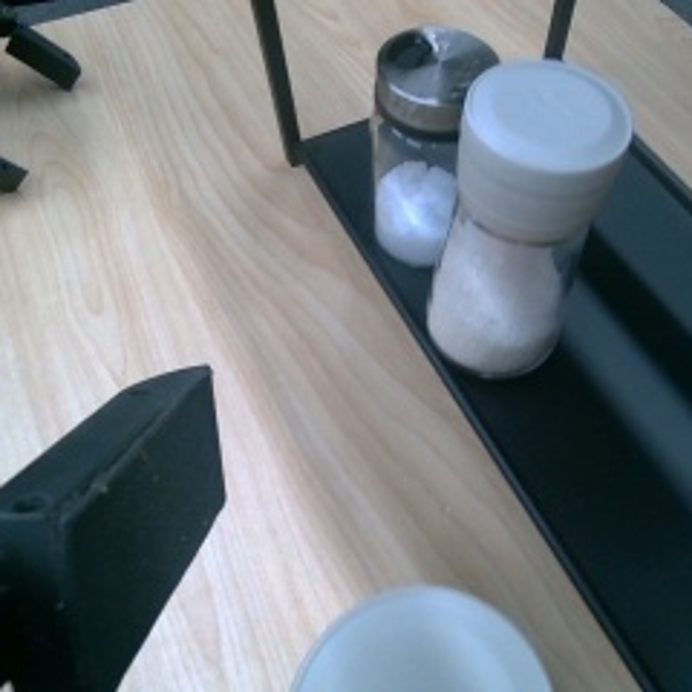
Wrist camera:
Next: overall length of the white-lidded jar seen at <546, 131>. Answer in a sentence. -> In real life, the white-lidded jar seen at <546, 131> is about 14.2 centimeters long.
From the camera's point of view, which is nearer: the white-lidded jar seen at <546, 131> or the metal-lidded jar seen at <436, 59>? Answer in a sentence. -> Of the white-lidded jar seen at <546, 131> and the metal-lidded jar seen at <436, 59>, the one in front from the camera's view is the white-lidded jar.
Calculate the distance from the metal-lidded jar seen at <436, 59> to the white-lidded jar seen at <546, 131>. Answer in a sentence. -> The 3D distance between the metal-lidded jar seen at <436, 59> and the white-lidded jar seen at <546, 131> comes to 9.5 centimeters.
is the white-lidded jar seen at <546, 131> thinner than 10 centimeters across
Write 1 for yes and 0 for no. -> 1
